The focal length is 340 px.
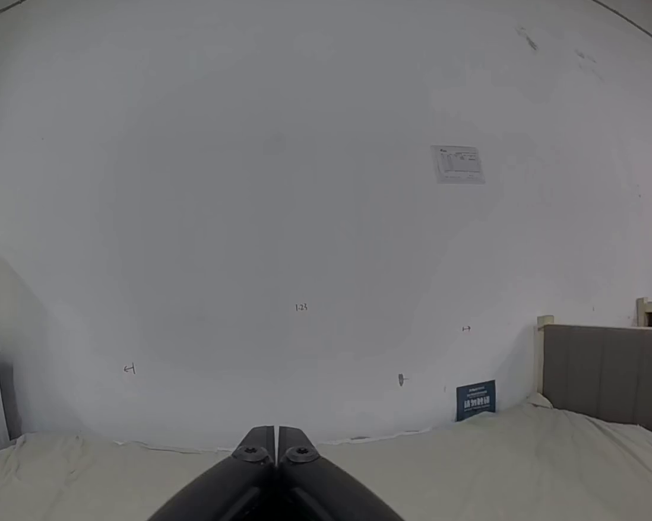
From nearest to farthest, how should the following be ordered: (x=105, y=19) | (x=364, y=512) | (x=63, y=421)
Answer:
(x=364, y=512) < (x=63, y=421) < (x=105, y=19)

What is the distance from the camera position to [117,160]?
1133 mm

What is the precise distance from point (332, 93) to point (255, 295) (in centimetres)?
85.0

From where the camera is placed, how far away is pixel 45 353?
3.286 feet

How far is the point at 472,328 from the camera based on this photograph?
3.946ft

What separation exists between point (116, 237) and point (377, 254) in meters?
0.966

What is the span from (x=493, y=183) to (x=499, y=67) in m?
0.684

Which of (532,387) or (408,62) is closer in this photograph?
(532,387)

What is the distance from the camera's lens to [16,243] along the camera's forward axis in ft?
3.420

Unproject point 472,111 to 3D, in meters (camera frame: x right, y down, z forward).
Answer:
(0.665, -0.660, 1.340)

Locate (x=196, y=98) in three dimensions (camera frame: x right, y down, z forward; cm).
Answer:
(-50.2, -66.3, 119.9)

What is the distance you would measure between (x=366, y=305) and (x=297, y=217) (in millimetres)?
389

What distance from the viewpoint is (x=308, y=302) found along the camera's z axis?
1146mm

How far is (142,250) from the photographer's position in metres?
1.103

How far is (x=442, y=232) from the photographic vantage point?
1240 millimetres

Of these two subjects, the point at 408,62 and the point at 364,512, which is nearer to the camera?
the point at 364,512

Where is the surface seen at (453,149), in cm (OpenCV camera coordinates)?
(52.9, -45.4, 129.7)

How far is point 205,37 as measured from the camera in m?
1.244

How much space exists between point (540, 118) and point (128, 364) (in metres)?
2.112

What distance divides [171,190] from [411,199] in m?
0.891

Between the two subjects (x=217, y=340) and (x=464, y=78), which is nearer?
(x=217, y=340)

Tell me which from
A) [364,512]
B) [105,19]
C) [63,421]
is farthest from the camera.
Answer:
[105,19]

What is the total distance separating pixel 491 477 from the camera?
65.2cm
